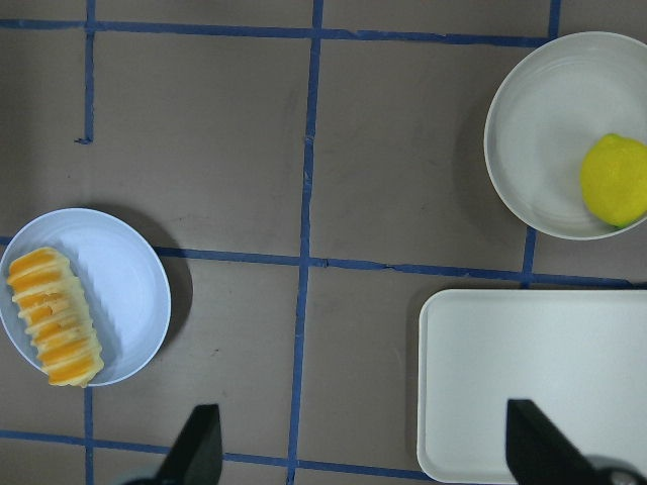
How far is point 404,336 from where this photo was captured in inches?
20.25

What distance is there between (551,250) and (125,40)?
50.2cm

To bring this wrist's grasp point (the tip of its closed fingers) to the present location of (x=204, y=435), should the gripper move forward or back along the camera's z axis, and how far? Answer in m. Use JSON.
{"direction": "back", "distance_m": 0.033}

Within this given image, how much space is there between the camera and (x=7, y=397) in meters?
0.56

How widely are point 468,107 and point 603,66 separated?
0.13m

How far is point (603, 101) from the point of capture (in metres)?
0.47

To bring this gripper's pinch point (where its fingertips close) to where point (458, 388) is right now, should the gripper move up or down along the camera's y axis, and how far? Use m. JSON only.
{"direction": "down", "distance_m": 0.105}

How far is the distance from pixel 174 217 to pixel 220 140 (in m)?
0.10

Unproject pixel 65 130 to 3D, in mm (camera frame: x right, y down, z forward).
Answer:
(-291, -119, 512)

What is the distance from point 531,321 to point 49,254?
20.61 inches

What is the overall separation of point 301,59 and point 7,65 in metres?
0.32

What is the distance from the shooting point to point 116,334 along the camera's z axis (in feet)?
1.75

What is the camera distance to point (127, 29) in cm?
49.5

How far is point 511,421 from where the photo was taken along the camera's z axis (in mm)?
143

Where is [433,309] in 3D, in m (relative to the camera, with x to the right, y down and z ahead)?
(0.112, 0.076, 0.506)

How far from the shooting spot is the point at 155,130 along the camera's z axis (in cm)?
50.6

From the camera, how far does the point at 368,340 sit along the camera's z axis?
0.52 metres

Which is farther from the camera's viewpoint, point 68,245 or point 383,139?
point 68,245

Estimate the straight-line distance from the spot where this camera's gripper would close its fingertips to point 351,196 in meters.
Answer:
0.36

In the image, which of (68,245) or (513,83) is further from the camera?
(68,245)

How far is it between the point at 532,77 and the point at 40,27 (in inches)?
20.42

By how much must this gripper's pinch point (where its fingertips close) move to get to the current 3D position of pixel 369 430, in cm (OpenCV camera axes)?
(3.5, 15.8, 37.1)

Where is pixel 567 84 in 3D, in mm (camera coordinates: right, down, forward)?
(238, -155, 466)

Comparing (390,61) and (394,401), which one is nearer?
(390,61)

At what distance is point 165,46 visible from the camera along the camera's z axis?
1.619 ft
